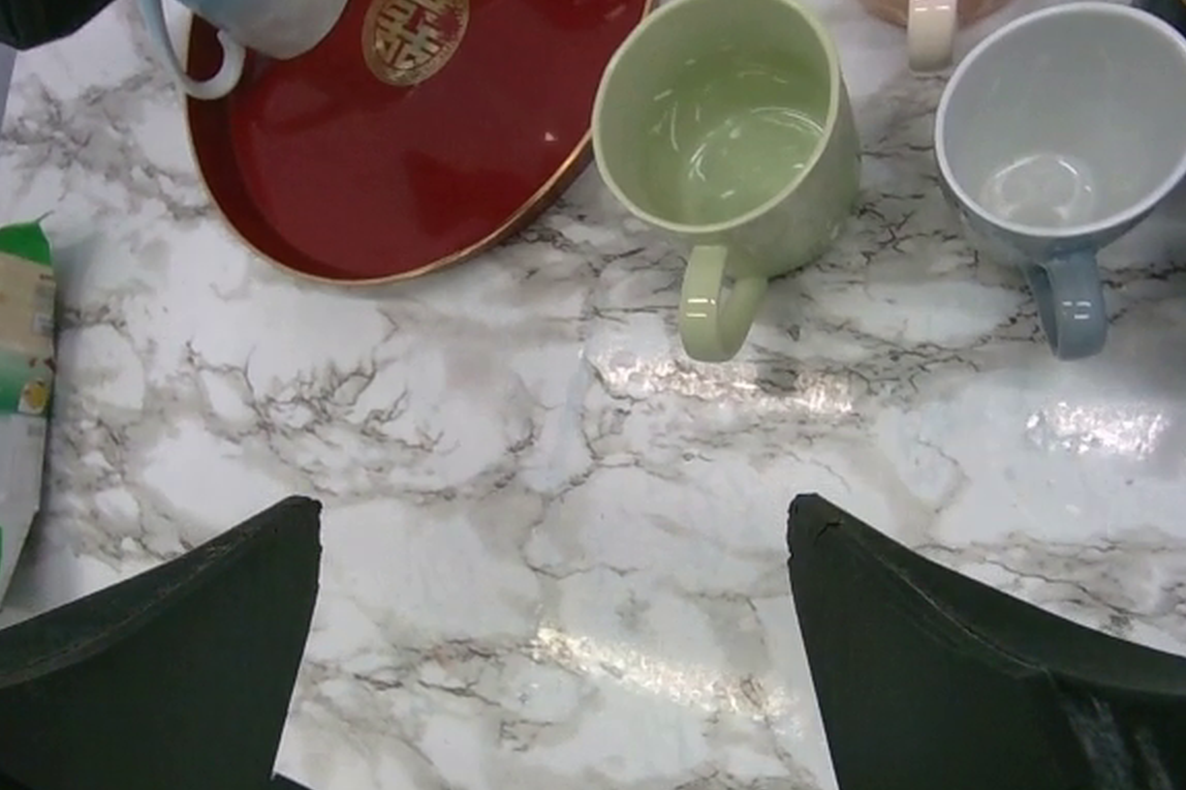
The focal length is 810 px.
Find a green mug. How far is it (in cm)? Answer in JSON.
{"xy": [724, 116], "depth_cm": 33.3}
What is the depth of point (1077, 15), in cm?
23.2
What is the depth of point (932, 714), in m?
0.088
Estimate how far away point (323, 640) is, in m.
0.433
